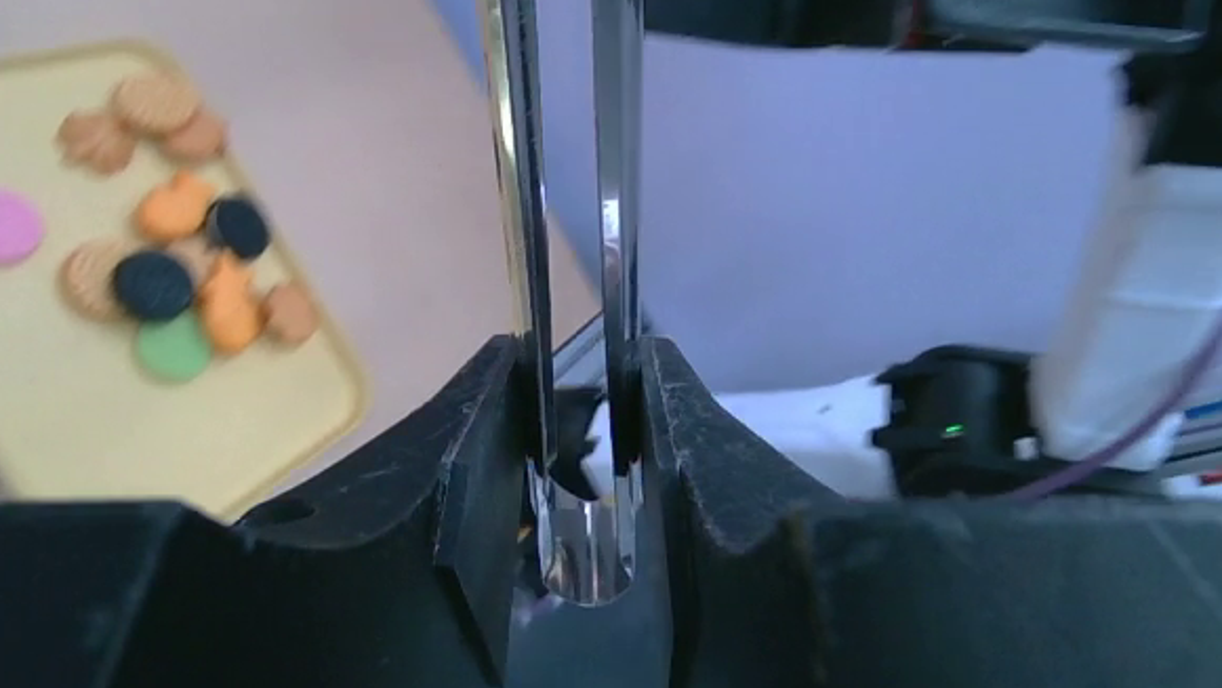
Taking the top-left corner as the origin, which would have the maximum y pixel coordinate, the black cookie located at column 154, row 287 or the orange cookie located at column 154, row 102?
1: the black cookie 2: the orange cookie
1
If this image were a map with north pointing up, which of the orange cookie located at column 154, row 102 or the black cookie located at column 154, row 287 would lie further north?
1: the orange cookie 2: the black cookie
1
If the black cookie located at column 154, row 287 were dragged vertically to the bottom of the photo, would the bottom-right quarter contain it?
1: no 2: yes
1
